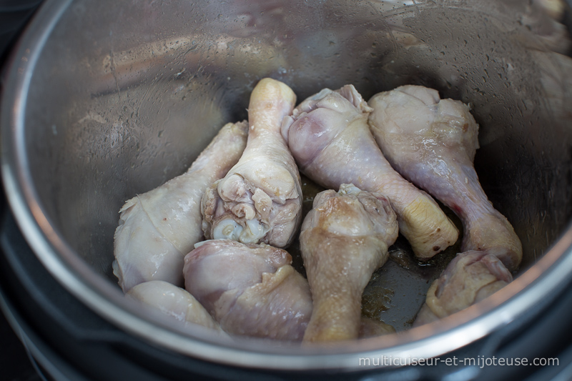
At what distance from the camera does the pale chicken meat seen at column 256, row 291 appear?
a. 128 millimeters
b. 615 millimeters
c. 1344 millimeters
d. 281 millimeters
d
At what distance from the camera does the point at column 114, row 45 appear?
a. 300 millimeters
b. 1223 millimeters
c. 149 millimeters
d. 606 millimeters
a
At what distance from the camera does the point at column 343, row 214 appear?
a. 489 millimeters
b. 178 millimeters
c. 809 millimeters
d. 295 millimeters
d
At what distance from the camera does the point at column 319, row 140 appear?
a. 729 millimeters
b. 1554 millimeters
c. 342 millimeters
c
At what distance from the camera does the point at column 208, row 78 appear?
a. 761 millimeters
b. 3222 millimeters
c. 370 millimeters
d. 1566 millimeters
c
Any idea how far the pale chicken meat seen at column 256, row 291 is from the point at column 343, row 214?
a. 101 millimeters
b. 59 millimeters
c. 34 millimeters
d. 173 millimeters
b
